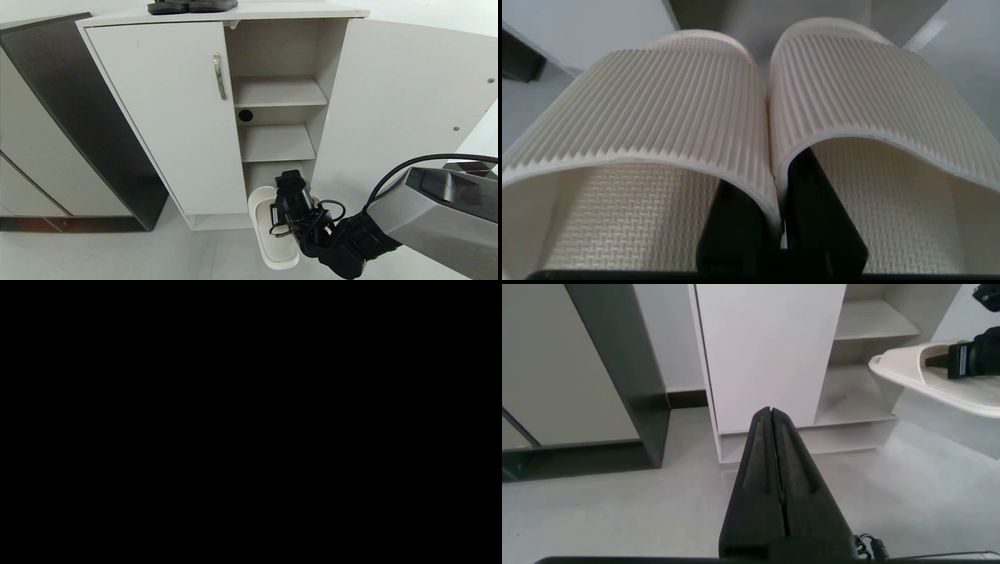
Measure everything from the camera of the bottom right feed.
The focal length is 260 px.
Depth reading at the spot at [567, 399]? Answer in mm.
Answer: 516 mm
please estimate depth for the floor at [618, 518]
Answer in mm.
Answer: 639 mm
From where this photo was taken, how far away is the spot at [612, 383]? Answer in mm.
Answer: 502 mm
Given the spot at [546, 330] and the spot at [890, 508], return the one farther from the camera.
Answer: the spot at [890, 508]
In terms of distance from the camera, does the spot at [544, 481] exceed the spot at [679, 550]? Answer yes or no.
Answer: yes
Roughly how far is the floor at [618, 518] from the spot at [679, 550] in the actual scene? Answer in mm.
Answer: 183 mm
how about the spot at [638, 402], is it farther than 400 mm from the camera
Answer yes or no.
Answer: yes
